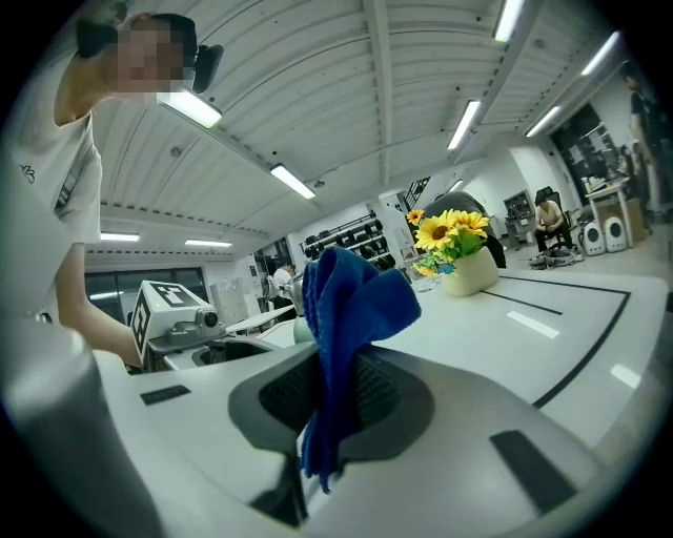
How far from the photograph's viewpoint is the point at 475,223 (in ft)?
0.814

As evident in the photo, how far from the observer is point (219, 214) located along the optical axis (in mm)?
2769

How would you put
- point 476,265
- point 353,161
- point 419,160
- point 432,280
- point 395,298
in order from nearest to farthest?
point 395,298 < point 476,265 < point 432,280 < point 353,161 < point 419,160

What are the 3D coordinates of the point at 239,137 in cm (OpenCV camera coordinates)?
(-122.6, -159.7, 144.8)

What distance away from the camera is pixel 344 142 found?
7.214 ft

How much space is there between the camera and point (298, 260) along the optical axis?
4.467m

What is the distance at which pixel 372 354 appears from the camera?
0.083m

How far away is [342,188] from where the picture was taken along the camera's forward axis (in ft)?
11.939

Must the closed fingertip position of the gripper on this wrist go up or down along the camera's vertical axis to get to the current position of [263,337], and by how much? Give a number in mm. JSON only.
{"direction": "down", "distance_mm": 201}

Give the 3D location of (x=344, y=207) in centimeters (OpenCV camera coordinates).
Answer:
(16.6, -155.2, 407.3)

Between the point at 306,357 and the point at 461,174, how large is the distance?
19.786ft

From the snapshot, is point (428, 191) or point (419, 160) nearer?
point (419, 160)

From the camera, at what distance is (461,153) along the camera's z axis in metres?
2.731

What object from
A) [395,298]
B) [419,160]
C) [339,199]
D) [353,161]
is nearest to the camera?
[395,298]

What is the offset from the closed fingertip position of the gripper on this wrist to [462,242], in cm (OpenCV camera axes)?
(22.7, -9.5, 13.2)

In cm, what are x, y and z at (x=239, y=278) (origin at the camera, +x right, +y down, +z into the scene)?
(-329.8, 44.6, 477.4)

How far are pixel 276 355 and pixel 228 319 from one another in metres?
5.379

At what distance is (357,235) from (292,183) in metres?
1.864

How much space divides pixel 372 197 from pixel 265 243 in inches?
131.11

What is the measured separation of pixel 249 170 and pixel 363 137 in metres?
1.909

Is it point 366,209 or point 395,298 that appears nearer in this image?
point 395,298

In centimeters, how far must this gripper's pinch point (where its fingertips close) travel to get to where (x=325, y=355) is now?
2.1

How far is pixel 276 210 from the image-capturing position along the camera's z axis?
356.9 cm

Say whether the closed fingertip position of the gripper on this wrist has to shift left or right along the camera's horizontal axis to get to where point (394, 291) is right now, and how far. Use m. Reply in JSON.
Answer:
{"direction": "right", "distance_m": 0.043}

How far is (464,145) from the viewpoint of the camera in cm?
244.5

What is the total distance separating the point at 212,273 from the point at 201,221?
6.928ft

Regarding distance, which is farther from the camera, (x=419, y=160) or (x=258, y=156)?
(x=419, y=160)
